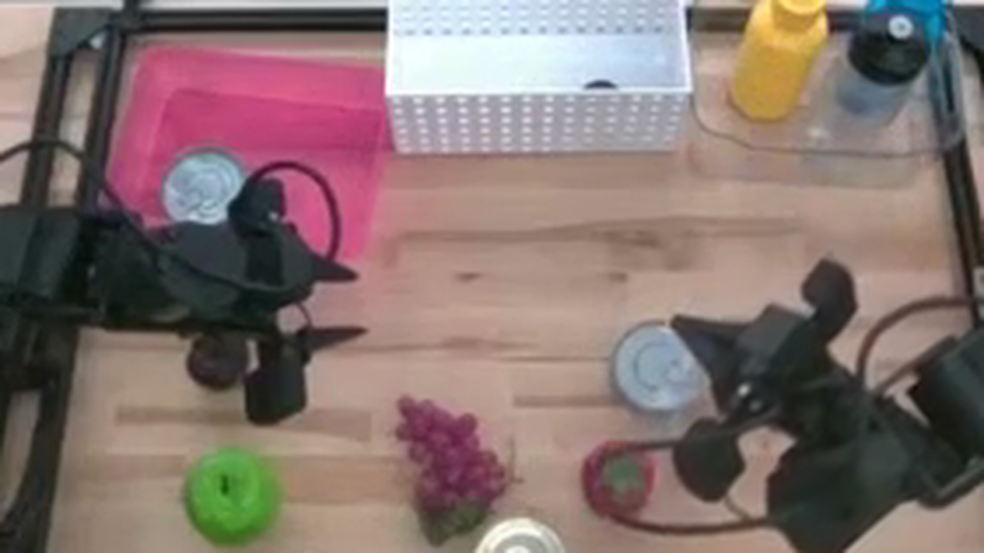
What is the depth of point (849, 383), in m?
0.74
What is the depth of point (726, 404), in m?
0.78
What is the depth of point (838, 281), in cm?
78.8
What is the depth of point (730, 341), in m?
0.81
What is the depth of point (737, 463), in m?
0.78
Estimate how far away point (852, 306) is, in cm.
81.0
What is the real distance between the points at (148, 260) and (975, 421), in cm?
52.0
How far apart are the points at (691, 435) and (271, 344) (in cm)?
32.3
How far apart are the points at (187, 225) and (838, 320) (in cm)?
46.0
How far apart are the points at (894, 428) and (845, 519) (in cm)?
6.9
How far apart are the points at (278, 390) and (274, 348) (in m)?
0.04
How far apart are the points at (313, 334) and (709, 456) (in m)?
0.31
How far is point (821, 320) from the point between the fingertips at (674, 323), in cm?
10.9
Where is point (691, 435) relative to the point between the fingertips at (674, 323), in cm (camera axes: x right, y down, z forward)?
-0.3, 6.3, -9.1
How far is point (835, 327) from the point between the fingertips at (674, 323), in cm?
11.7
